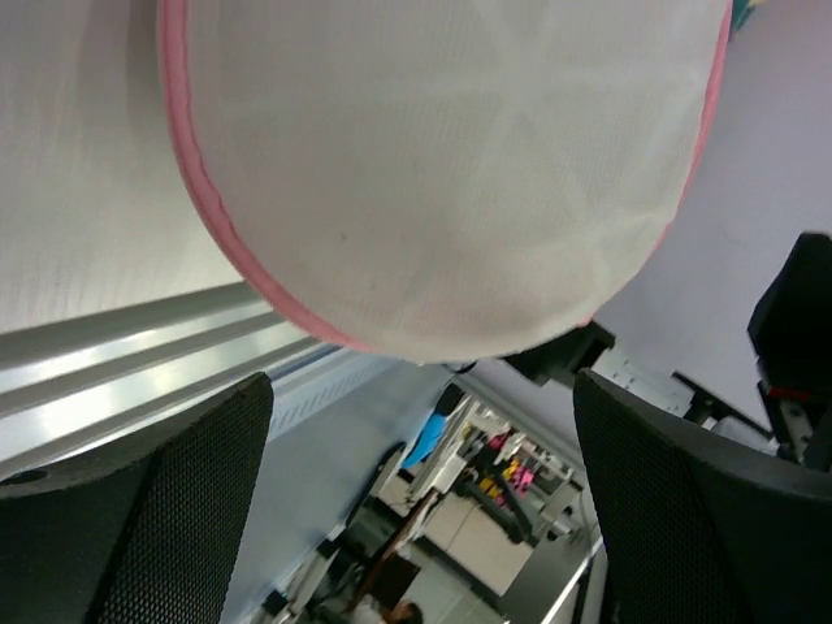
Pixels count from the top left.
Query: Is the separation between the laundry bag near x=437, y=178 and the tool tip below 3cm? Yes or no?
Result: No
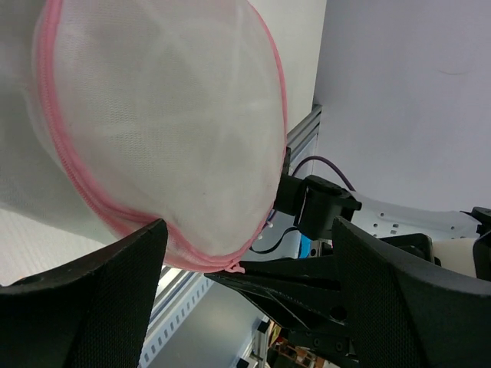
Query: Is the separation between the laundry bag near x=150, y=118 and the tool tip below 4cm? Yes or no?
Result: No
